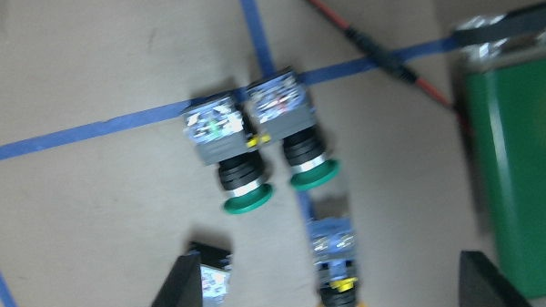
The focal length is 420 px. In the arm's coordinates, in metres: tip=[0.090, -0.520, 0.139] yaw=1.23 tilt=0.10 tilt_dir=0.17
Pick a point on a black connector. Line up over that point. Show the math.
Black connector: at (383, 56)
Spot straight below the gripper: (305, 164)
Offset right in the picture ≈ 0.056 m
Offset up in the picture ≈ 0.067 m
Picture right, in the arm's axes = (cos(yaw), sin(yaw)) = (cos(1.23), sin(1.23)) = (0.334, 0.942)
Picture up, in the arm's axes = (-sin(yaw), cos(yaw)) = (-0.942, 0.334)
Move = offset right · picture right + offset up · picture up = 0.056 · (0.334, 0.942) + 0.067 · (-0.942, 0.334) = (-0.044, 0.075) m
Goal = tip + move = (0.090, -0.520) + (-0.044, 0.075) = (0.046, -0.445) m
Length of the move = √((-0.044)² + 0.075²) = 0.087 m
Lined up to begin with (within 0.02 m)? 0.087 ≥ 0.02, so no
